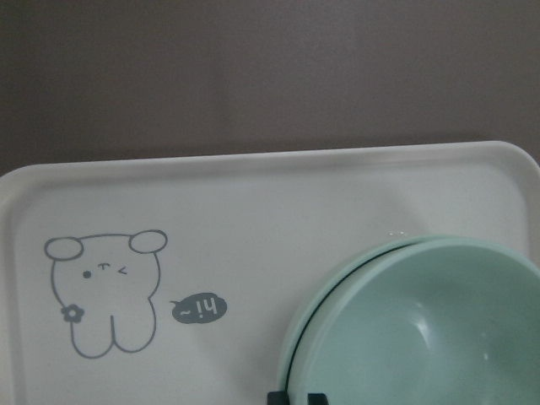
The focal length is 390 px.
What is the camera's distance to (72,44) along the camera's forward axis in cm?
19.6

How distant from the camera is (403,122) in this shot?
0.22m

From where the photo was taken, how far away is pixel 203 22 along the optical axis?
0.21m

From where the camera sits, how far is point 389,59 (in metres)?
0.22

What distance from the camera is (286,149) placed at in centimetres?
21.4

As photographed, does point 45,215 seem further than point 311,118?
No

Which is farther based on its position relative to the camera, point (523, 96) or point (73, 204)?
point (523, 96)

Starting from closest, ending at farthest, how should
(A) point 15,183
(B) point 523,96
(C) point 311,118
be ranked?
1. (A) point 15,183
2. (C) point 311,118
3. (B) point 523,96

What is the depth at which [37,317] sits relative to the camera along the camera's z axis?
0.19 meters

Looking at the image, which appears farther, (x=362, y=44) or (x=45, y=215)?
(x=362, y=44)

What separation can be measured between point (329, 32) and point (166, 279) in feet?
0.53

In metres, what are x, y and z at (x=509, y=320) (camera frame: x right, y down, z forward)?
(0.117, 0.056, 0.191)

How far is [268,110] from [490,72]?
5.36 inches

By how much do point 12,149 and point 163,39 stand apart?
9.3 cm

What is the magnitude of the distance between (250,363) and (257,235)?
0.223ft

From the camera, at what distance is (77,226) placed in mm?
195

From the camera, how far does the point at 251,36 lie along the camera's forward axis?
21.0 cm

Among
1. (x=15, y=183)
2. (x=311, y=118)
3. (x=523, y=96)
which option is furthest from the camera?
(x=523, y=96)

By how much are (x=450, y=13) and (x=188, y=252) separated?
203 mm

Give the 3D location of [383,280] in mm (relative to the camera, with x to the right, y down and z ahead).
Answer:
(55, 37, 190)

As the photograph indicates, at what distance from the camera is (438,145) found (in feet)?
0.73

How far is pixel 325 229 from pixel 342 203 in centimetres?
1.8

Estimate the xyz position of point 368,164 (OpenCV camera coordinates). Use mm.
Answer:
(55, -22, 219)
